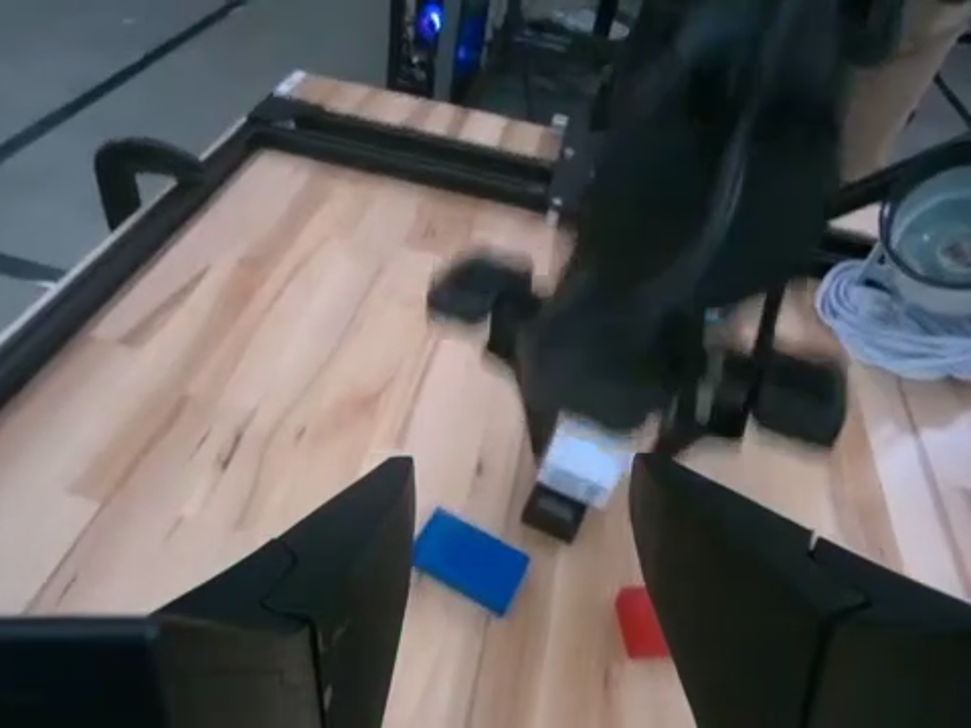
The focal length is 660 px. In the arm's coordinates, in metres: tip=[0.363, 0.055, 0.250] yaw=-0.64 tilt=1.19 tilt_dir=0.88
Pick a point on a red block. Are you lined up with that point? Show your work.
Red block: pixel (636, 619)
Spot straight below the gripper: below the picture
Error right in the picture ≈ 0.107 m
Error up in the picture ≈ 0.106 m
Picture right, in the arm's axes = (cos(yaw), sin(yaw)) = (cos(-0.64), sin(-0.64)) = (0.802, -0.597)
Picture up, in the arm's axes = (-sin(yaw), cos(yaw)) = (0.597, 0.802)
Move = error right × picture right + error up × picture up = 0.107 × (0.802, -0.597) + 0.106 × (0.597, 0.802) = (0.149, 0.021) m
Target = tip + move = (0.363, 0.055) + (0.149, 0.021) = (0.512, 0.076) m
Distance to move = √(0.149² + 0.021²) = 0.150 m
Lined up (within 0.02 m)? 0.150 ≥ 0.02, so no
